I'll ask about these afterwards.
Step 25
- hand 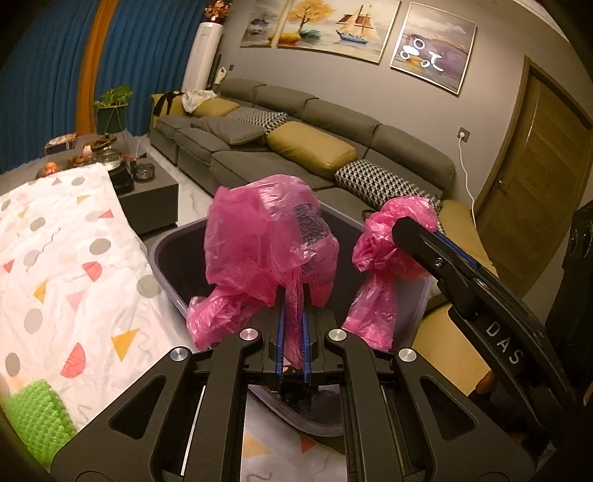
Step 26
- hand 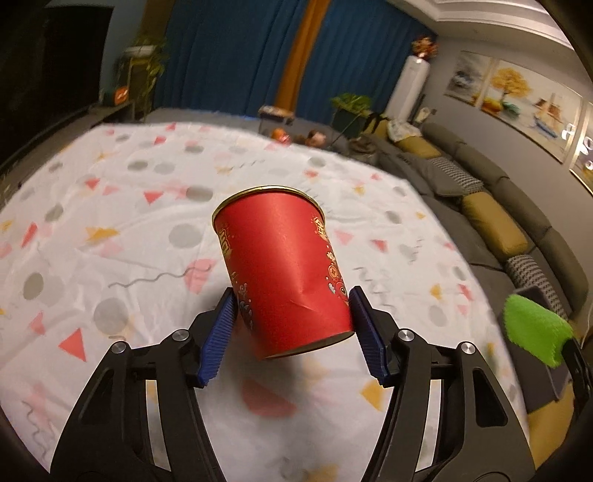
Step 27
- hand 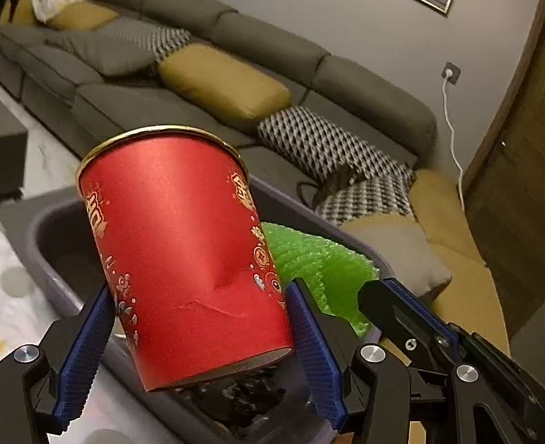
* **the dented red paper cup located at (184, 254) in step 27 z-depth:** 0.09 meters
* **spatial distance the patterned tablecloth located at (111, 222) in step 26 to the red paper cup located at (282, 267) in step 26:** 0.20 meters
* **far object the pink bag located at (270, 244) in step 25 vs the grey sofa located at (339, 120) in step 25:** the grey sofa
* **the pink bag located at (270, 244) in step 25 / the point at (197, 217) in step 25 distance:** 1.42 meters
